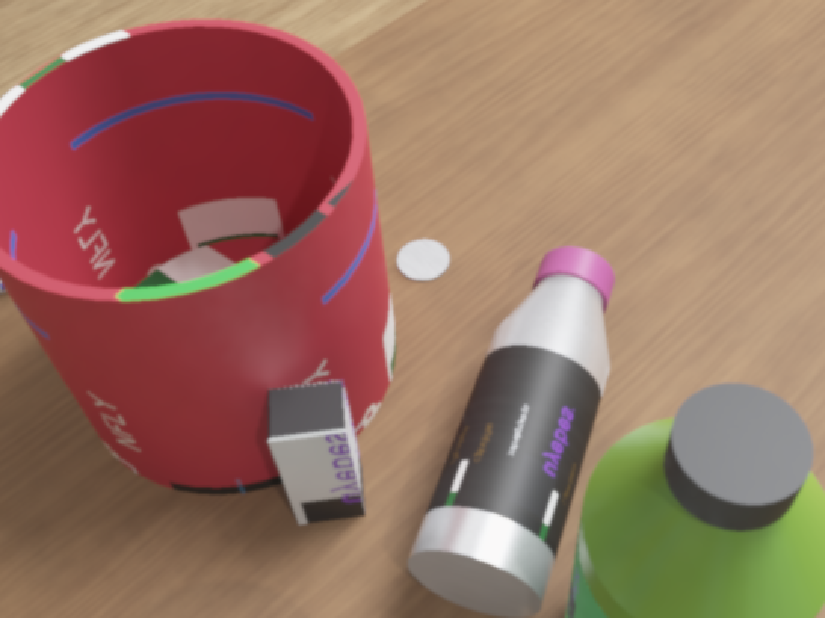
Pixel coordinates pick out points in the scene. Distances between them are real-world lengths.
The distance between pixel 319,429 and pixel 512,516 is 0.07 m.
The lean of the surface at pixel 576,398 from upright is 46°.
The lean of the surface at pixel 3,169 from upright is 0°.
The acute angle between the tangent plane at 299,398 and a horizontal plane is 0°.
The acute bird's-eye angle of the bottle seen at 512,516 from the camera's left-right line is 70°.
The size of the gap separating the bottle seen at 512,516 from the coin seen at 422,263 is 0.05 m.
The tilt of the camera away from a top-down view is 38°.
